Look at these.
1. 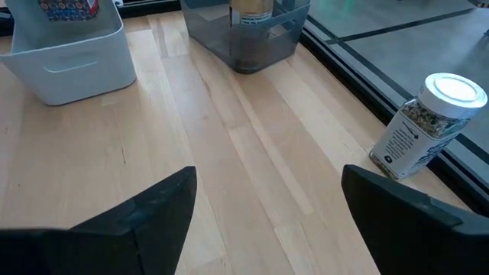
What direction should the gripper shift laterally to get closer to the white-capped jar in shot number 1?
right
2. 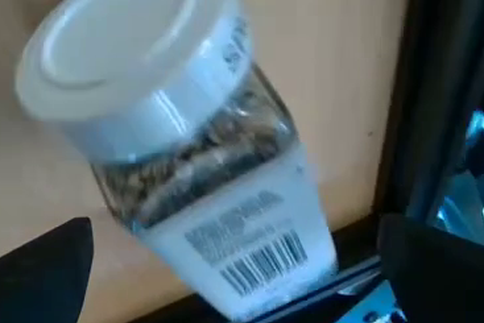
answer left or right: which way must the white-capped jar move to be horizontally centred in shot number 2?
right
